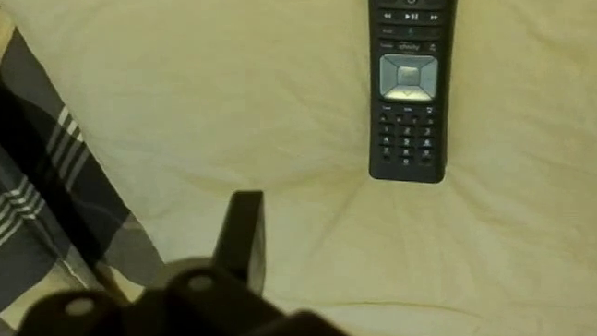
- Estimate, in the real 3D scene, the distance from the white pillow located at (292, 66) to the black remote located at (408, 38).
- 0.083 metres.
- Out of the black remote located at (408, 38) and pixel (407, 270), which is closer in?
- The black remote located at (408, 38).
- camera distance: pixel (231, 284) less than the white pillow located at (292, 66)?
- Yep.
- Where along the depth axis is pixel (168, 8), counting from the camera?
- 0.403 metres.
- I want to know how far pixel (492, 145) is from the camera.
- 0.425 metres.
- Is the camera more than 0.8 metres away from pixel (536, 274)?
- Nope.
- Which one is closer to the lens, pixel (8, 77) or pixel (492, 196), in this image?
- Pixel (492, 196).
